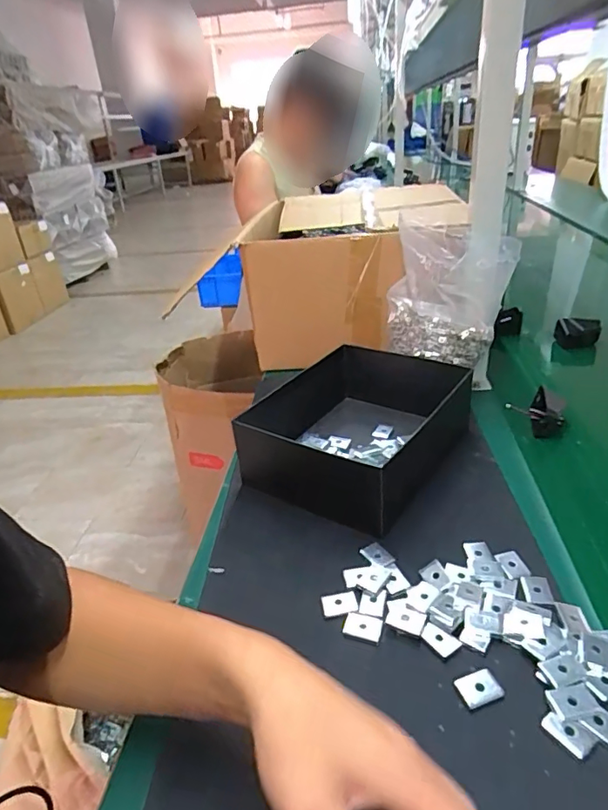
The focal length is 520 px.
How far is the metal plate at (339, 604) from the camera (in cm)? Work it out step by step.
Opposite edges: (321, 608), (357, 601)
Real size ≈ 3.0 cm
Size in pixels = √((357 − 321)² + (608 − 601)²) = 37 px
Distance = focal length × real size ÷ size in pixels = 520 × 3.0 ÷ 37 = 42.2 cm
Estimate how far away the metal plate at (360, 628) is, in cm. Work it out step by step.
Opposite edges: (343, 622), (381, 632)
Real size ≈ 3.1 cm
Size in pixels = √((381 − 343)² + (632 − 622)²) = 39 px
Distance = focal length × real size ÷ size in pixels = 520 × 3.1 ÷ 39 = 41.3 cm
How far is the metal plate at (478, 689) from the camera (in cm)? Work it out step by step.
Opposite edges: (460, 697), (497, 681)
Real size ≈ 2.8 cm
Size in pixels = √((497 − 460)² + (697 − 681)²) = 40 px
Distance = focal length × real size ÷ size in pixels = 520 × 2.8 ÷ 40 = 36.4 cm
